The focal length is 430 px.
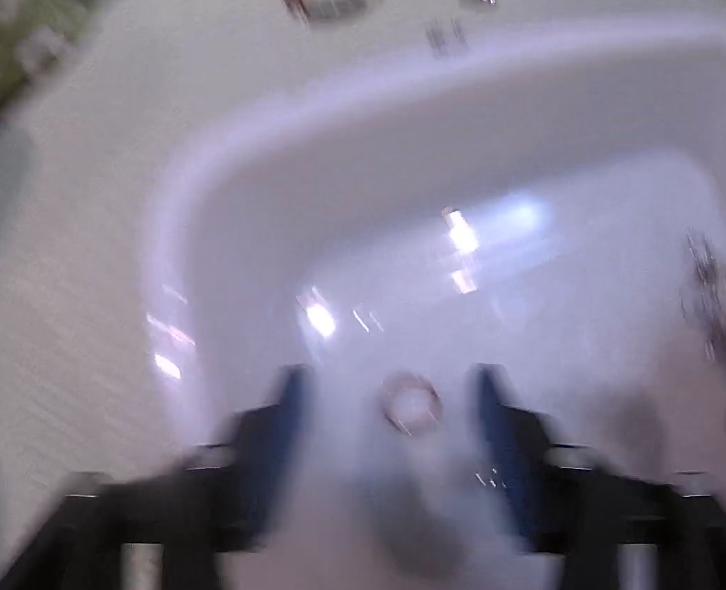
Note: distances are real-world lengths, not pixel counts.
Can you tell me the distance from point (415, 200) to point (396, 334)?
0.06 m

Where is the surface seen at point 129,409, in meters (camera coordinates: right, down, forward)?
(-0.116, 0.058, 0.190)

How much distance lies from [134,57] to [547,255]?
0.30m

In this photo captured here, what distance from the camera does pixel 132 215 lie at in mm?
214

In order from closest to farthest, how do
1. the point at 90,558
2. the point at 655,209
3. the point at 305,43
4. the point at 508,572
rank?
the point at 90,558, the point at 508,572, the point at 655,209, the point at 305,43

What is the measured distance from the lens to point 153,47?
0.25m

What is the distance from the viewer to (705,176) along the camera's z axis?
0.599ft

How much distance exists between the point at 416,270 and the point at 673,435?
5.95 inches

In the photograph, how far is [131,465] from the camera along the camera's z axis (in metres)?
0.18

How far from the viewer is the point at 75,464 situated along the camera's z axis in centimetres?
18.6

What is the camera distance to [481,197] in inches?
7.59

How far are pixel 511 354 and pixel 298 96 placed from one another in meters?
0.17

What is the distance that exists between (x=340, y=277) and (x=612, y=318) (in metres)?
0.13

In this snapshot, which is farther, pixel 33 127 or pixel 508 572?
pixel 33 127

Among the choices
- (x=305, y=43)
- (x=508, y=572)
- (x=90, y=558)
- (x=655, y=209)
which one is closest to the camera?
(x=90, y=558)

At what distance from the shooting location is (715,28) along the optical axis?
0.665 feet

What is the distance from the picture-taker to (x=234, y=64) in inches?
9.12

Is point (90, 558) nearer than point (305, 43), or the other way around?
point (90, 558)

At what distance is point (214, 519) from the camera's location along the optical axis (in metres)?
0.07

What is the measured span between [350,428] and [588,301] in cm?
12.1

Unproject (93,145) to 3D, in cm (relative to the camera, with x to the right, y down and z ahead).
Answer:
(-17.6, -9.4, 23.2)

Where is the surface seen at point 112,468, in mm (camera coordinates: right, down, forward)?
(-128, 90, 184)

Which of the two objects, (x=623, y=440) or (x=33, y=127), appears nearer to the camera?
(x=623, y=440)
